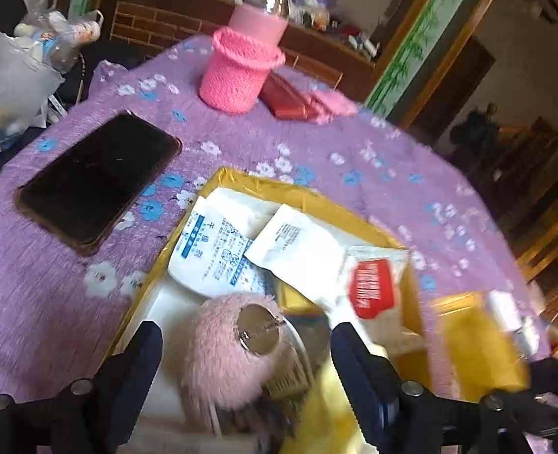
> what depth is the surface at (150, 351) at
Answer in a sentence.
Relative to the camera, the surface at (150, 351) sits at a depth of 9.2 cm.
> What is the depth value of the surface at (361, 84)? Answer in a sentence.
The depth of the surface at (361, 84) is 115.4 cm.
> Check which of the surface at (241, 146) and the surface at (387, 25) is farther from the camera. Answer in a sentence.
As for the surface at (241, 146) and the surface at (387, 25), the farther away is the surface at (387, 25).
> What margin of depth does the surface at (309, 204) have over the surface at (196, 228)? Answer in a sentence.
Along the optical axis, the surface at (309, 204) is offset behind the surface at (196, 228) by 7.1 cm.
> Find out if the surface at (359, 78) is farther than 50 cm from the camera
yes
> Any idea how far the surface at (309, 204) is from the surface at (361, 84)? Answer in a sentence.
The vector from the surface at (309, 204) to the surface at (361, 84) has a length of 111.8 cm.
